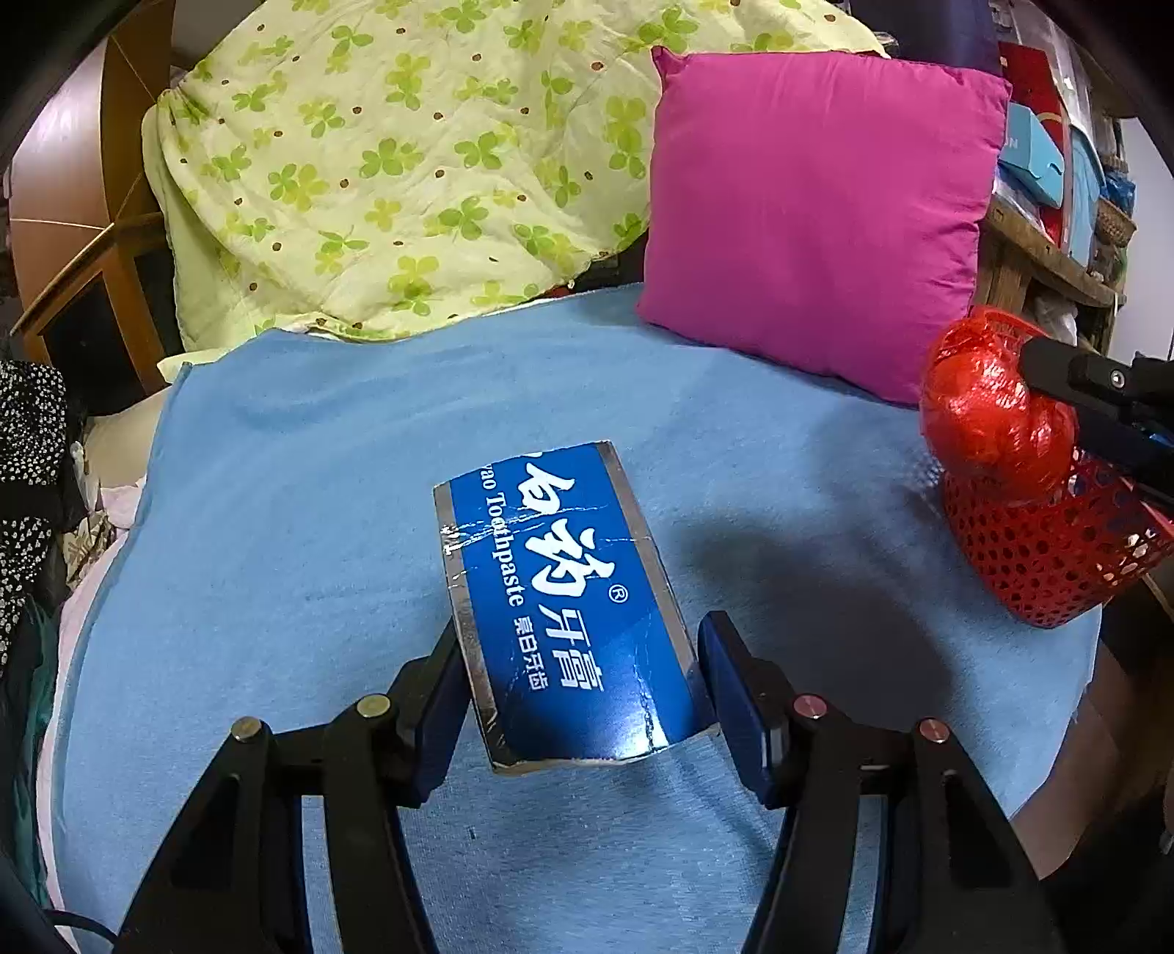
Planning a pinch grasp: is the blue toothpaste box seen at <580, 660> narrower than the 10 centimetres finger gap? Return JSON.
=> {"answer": true}
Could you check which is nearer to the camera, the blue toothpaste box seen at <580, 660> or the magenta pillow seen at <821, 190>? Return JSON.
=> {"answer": "blue toothpaste box"}
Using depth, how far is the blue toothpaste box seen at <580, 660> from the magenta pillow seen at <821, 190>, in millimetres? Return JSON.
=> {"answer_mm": 402}
